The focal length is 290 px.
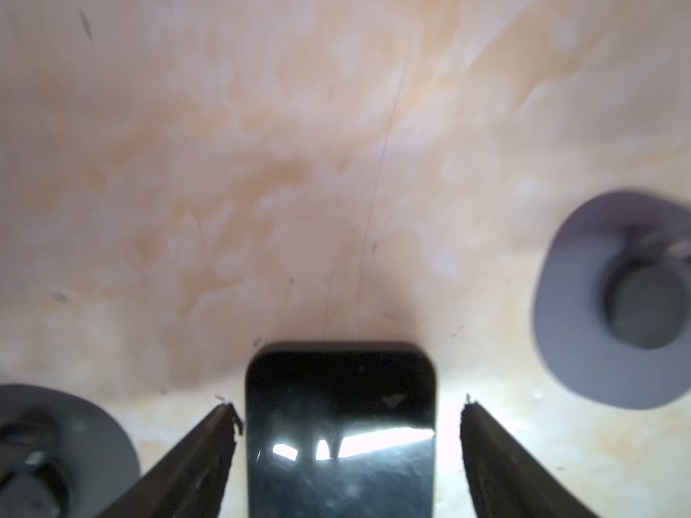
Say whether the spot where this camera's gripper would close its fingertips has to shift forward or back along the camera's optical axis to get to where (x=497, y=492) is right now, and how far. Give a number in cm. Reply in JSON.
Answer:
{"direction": "back", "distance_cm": 1.9}

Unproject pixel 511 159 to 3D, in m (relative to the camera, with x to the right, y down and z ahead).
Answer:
(0.065, -0.037, 0.114)

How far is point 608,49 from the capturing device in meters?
0.11

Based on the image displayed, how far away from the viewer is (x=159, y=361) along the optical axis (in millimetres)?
116

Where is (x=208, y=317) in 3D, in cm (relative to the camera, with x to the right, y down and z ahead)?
(-5.4, 2.2, 11.6)

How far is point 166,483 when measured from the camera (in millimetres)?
63

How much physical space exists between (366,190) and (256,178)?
1.68 inches

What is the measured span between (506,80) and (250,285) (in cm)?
12.4

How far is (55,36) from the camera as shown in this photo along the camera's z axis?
0.11m

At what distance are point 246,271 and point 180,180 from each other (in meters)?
0.04

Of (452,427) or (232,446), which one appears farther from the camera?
(452,427)

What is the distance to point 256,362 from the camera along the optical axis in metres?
0.11

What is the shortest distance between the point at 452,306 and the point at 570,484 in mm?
89

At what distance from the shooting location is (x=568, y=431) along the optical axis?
12.2 cm

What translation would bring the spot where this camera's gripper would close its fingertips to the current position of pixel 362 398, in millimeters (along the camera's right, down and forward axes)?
(6, -1, 16)

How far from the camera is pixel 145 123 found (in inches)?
4.34

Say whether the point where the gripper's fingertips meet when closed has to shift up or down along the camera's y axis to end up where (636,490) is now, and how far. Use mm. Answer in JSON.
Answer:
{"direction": "down", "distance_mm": 42}

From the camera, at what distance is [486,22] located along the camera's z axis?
11.0 centimetres

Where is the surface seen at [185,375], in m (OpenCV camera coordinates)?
(-0.063, 0.043, 0.117)

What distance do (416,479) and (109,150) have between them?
167 millimetres

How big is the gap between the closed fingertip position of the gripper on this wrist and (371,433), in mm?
22

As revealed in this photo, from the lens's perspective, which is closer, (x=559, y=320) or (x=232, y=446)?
(x=232, y=446)

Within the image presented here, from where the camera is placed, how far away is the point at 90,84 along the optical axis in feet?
0.36

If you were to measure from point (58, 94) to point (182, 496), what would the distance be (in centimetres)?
13.5
